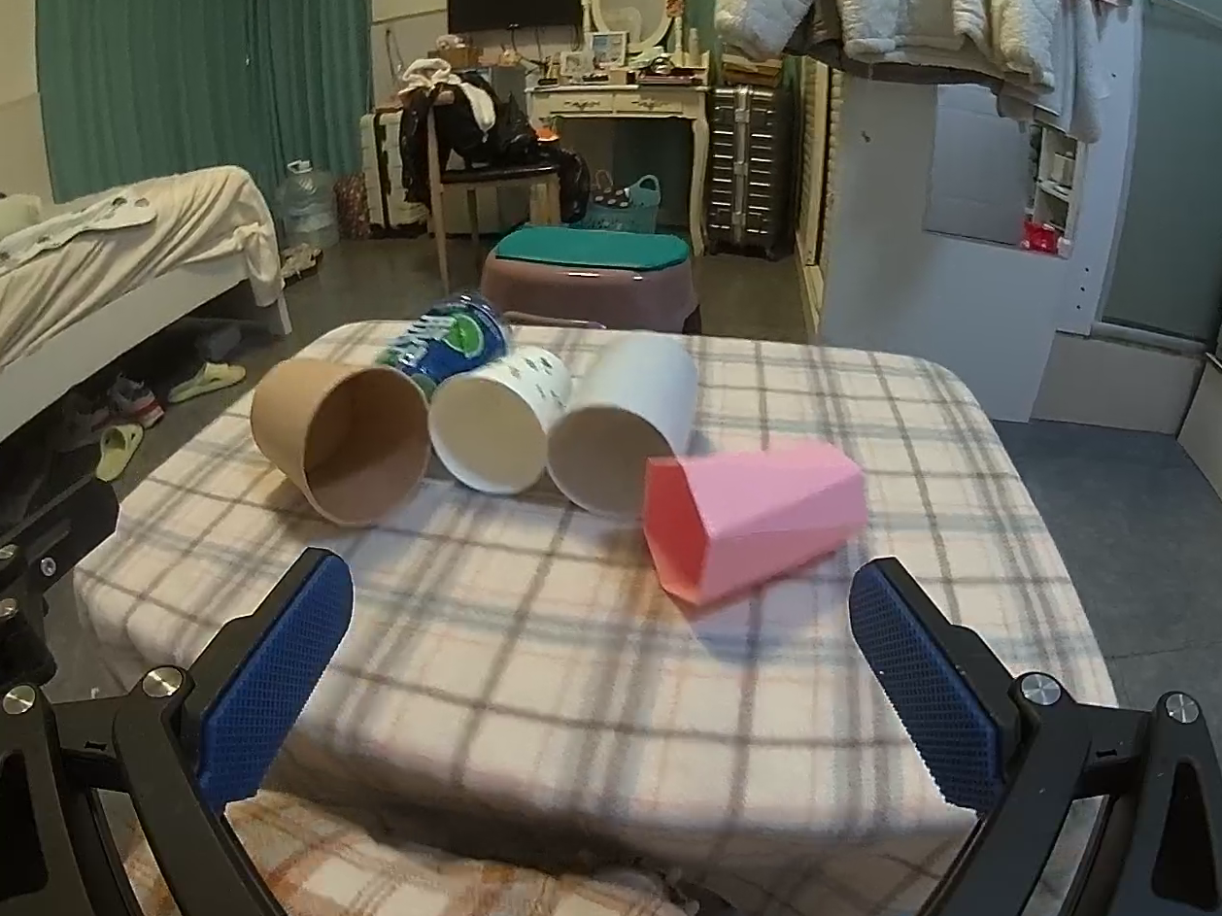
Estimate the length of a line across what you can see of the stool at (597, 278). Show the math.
Actual size ≈ 32.1 cm
Edges: (484, 269), (694, 286)
Apparent size = √((694 − 484)² + (286 − 269)²) = 211 px
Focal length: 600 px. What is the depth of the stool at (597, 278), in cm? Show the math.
Depth = focal length × actual size ÷ apparent size = 600 × 32.1 ÷ 211 = 91.3 cm
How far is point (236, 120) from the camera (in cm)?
294.6
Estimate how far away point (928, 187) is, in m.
1.08
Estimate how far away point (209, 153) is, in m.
2.80
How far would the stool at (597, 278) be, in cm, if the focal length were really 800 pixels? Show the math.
Depth = focal length × actual size ÷ apparent size = 800 × 32.1 ÷ 211 = 121.7 cm
